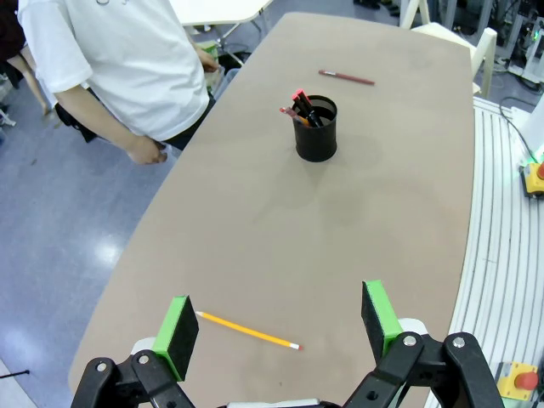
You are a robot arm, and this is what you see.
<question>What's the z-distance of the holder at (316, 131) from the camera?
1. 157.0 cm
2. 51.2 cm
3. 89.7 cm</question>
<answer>2</answer>
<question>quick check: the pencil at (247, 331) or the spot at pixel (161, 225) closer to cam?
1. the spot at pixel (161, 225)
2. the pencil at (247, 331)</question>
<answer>2</answer>
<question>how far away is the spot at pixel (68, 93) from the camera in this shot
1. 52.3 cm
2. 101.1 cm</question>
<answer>1</answer>
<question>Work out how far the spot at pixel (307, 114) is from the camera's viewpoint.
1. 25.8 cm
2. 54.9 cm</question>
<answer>2</answer>
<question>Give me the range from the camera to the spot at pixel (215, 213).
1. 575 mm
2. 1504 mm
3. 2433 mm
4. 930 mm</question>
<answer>1</answer>
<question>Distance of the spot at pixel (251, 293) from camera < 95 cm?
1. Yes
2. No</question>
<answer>1</answer>
